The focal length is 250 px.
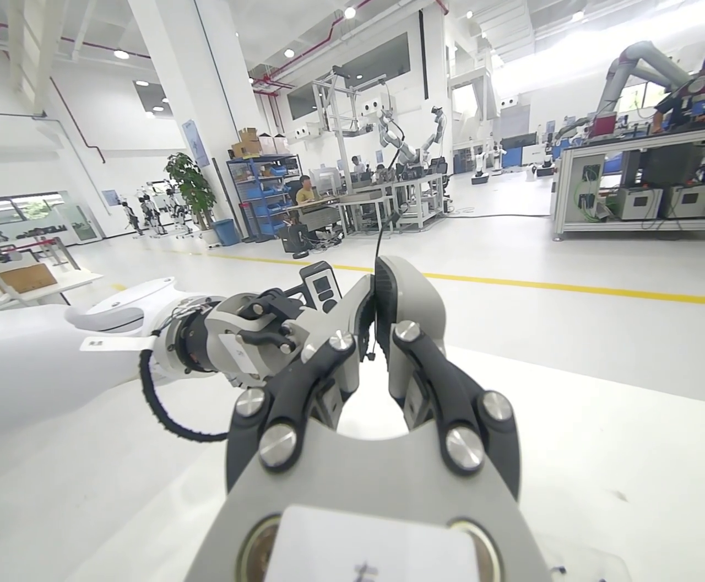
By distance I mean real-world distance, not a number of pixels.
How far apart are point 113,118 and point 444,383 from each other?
8644 mm

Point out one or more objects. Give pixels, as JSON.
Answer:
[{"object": "zip tie", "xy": [391, 219]}]

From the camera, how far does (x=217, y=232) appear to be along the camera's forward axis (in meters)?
4.862

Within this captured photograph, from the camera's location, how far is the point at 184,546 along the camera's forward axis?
0.915 feet

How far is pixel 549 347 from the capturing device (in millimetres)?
1332

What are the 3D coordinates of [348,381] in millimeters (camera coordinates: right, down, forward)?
(-9, 37, 84)

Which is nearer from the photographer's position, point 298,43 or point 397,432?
point 397,432

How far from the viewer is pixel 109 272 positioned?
3.979m

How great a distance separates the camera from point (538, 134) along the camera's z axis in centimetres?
580.4

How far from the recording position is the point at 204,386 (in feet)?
4.801

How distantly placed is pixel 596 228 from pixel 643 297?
3.673 feet

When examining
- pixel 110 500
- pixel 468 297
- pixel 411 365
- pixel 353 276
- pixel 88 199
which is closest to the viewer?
pixel 411 365

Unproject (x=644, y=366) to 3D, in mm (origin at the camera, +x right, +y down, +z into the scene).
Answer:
(1249, 437, 1132)

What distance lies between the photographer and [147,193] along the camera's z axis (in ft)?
19.283

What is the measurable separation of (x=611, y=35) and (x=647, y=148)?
4876mm

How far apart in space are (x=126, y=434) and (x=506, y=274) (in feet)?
8.884

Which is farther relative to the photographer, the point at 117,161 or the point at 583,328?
the point at 117,161

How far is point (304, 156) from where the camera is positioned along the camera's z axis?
6221mm
